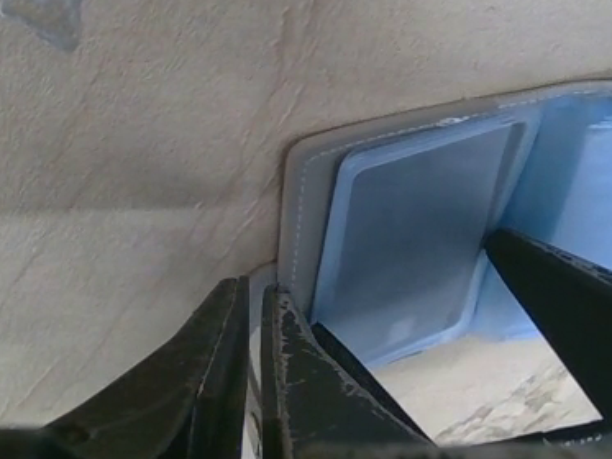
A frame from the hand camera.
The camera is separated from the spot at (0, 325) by 162 mm.
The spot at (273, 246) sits 184 mm from the camera.
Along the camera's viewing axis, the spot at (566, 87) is 189 mm out.
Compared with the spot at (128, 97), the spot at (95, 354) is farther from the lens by 47 mm.
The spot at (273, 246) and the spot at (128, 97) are 63 mm apart.
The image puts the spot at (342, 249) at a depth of 186 mm.
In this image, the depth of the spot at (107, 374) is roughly 191 mm.
